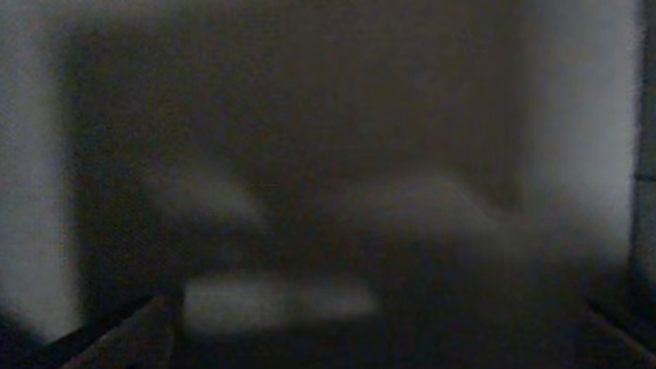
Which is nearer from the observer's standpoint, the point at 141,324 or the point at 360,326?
the point at 141,324

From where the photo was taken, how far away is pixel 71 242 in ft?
0.351

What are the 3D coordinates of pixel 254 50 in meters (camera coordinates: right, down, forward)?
(-0.017, -0.032, 0.105)

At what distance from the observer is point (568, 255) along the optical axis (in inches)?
4.87

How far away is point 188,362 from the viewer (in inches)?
4.54

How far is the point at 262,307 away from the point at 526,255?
0.074m

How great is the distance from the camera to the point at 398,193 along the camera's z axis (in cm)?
11.5

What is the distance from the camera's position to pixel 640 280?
0.117m

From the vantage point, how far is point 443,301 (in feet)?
0.398

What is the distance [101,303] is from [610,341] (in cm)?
11.0

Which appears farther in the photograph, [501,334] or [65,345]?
[501,334]

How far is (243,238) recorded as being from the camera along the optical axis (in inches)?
4.41

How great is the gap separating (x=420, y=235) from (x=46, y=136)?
92 mm

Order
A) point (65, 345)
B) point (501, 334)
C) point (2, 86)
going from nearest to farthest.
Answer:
1. point (65, 345)
2. point (2, 86)
3. point (501, 334)

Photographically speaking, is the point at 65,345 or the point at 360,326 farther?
the point at 360,326

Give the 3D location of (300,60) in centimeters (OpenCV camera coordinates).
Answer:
(-0.6, -3.0, 10.6)

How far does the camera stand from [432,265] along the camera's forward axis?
119 millimetres

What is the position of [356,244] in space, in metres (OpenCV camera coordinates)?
(0.008, 0.016, 0.116)

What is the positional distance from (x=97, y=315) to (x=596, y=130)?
13.9 centimetres

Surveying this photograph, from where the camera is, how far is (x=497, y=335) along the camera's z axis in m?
0.125

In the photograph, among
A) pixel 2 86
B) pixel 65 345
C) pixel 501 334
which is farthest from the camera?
pixel 501 334

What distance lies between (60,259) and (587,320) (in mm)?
117
